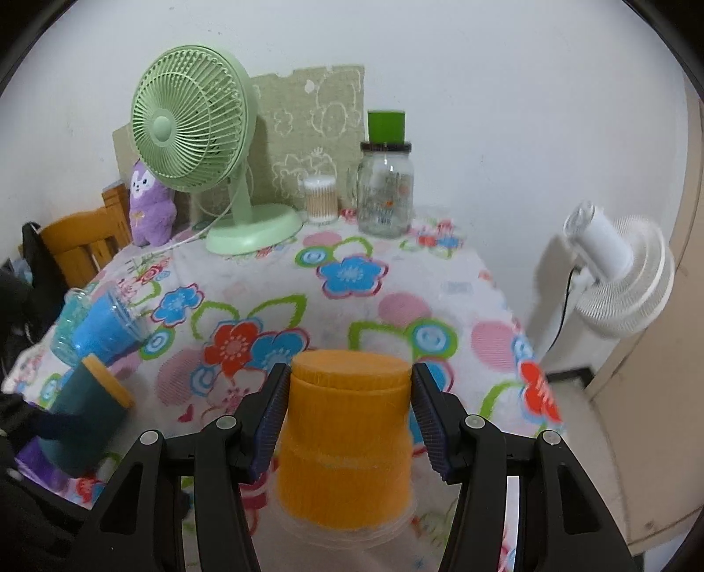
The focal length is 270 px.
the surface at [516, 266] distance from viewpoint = 22.5 in.
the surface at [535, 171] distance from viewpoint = 16.7 in.
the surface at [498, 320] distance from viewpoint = 9.8 in.
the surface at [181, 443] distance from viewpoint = 2.6 in.
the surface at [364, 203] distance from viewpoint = 14.8 in.
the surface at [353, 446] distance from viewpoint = 3.6 in.
